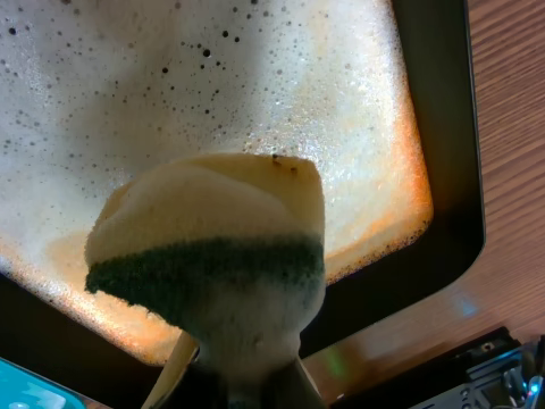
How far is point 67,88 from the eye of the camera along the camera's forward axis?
110mm

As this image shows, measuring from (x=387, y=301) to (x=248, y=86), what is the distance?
125mm

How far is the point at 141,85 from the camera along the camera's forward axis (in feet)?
0.38

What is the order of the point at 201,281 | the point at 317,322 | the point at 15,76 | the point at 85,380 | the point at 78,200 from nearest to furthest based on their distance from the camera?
the point at 201,281, the point at 15,76, the point at 78,200, the point at 85,380, the point at 317,322

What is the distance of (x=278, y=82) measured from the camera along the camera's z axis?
13.0cm

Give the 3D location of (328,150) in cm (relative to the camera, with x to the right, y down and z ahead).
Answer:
(2.3, -2.2, 15.2)

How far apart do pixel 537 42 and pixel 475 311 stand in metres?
0.21

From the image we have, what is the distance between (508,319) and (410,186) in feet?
0.75

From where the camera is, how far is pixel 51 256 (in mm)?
143

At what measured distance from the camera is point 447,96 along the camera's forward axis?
0.13 metres

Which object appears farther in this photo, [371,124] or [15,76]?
[371,124]

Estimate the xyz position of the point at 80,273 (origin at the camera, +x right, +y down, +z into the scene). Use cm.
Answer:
(-8.3, 3.0, 15.3)

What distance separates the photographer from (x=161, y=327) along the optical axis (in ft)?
0.62

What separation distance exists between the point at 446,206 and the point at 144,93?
14.2 centimetres

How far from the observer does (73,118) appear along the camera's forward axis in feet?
0.38

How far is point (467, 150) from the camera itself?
13.8cm

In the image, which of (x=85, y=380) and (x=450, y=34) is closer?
(x=450, y=34)

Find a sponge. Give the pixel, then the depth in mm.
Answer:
(209, 245), 68 mm
